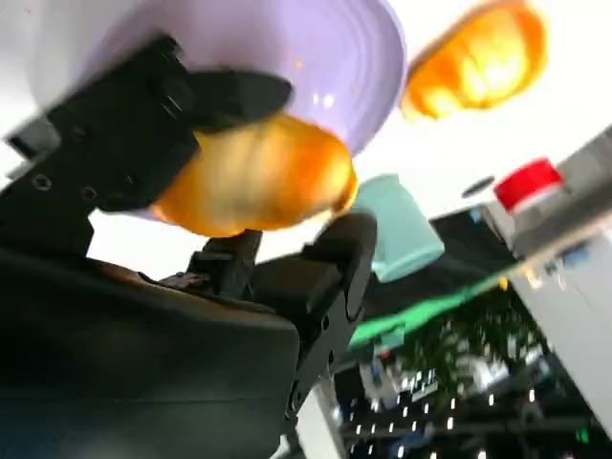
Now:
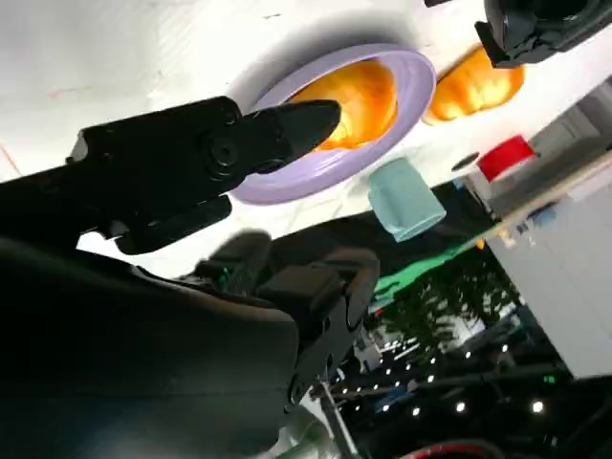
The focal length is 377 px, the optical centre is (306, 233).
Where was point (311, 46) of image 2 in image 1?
out of view
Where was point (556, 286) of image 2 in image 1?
[590, 333]
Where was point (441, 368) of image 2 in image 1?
[461, 414]
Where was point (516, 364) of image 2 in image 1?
[544, 415]
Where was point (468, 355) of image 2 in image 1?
[491, 401]
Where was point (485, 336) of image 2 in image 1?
[509, 382]
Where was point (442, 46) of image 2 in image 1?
[421, 0]
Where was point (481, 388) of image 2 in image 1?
[505, 439]
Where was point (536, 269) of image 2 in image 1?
[567, 313]
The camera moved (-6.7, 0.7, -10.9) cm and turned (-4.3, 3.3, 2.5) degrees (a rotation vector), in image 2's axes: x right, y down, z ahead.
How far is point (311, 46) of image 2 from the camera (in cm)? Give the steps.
In image 1: out of view, so can't triangulate
Depth by eye ≈ 24.3 cm
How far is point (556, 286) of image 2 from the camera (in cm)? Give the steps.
In image 1: (590, 333)
Lens distortion: small
Corrected for the turn = (590, 333) rotated by (4.3, -3.3, -2.5) degrees = (557, 289)
Disparity in y = 289 - 286 = 3 px, too small to triangulate
Depth by eye ≈ 232.9 cm
